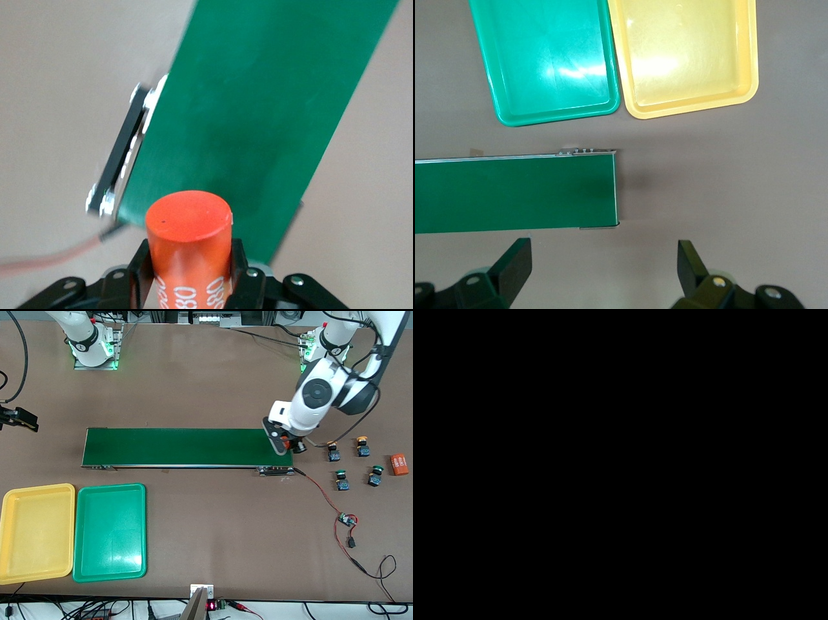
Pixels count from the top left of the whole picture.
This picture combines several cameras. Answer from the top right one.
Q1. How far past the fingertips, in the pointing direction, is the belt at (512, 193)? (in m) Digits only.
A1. 0.321

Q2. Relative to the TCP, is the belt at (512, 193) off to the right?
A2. no

